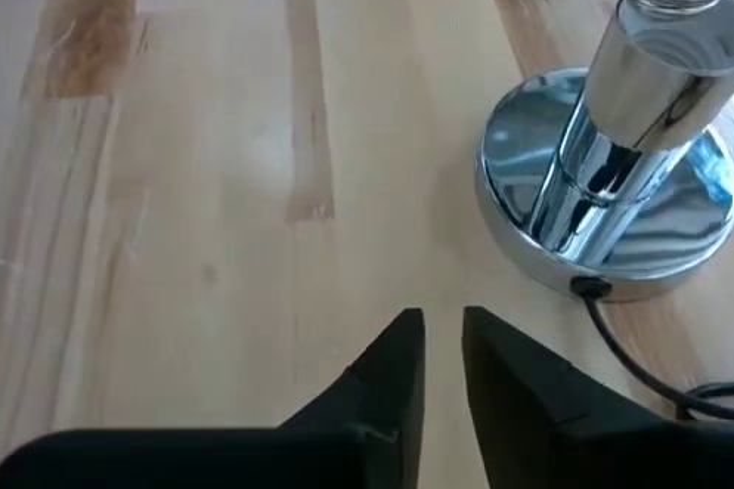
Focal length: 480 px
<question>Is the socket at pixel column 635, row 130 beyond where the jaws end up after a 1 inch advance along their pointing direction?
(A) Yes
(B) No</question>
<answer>A</answer>
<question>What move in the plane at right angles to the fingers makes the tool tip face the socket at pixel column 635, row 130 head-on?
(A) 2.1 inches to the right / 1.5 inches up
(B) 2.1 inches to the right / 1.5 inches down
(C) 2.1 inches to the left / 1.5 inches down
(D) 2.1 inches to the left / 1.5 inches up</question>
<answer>A</answer>
